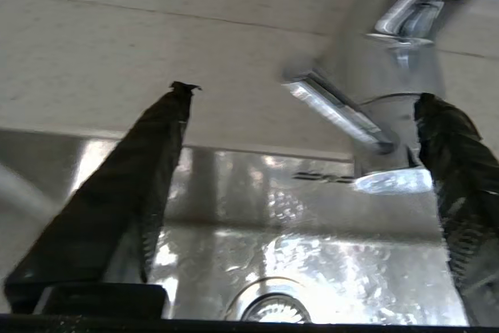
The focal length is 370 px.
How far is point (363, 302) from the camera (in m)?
0.397
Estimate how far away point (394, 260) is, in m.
0.415
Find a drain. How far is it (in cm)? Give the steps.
Pixel: (276, 308)
Opposite edges: (248, 307), (305, 309)
Size in pixels = √((305 - 248)² + (309 - 307)²) = 57 px
True size ≈ 6.0 cm
Depth = focal length × true size / size in pixels = 370 × 6.0 / 57 = 38.9 cm
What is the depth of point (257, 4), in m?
0.269
